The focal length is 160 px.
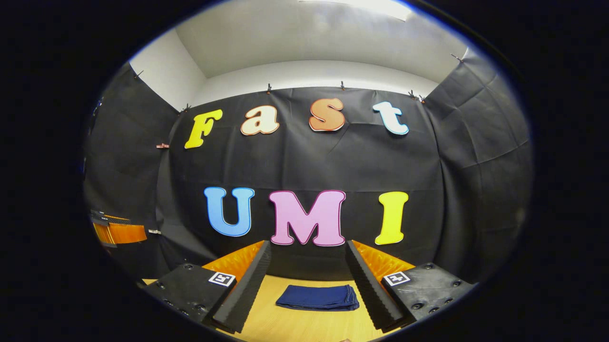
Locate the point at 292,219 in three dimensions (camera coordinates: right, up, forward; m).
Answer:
(-0.059, -0.225, 0.649)

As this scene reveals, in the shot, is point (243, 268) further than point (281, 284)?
No

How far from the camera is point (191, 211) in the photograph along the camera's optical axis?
64.7cm

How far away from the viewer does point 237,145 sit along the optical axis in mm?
747

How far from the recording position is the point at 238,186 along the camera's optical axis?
69.6 centimetres

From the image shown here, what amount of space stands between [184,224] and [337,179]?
87.7 centimetres

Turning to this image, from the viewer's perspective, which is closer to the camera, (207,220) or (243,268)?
(243,268)

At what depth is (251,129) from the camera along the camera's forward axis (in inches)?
30.40

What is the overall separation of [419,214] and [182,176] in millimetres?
1326

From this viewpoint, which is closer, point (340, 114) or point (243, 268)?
point (243, 268)

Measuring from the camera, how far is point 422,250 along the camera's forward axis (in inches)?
22.16

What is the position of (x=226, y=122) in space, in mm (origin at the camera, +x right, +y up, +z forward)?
(-493, 370, 804)

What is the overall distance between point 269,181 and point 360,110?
69.3cm

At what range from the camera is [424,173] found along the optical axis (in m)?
0.644

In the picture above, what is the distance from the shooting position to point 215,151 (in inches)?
29.13

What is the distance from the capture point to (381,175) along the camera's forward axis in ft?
2.157

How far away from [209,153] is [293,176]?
520 mm

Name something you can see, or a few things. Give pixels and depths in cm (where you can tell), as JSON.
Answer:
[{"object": "black cloth wall", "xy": [304, 161], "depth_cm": 69.4}, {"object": "wooden worktop", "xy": [295, 325]}]
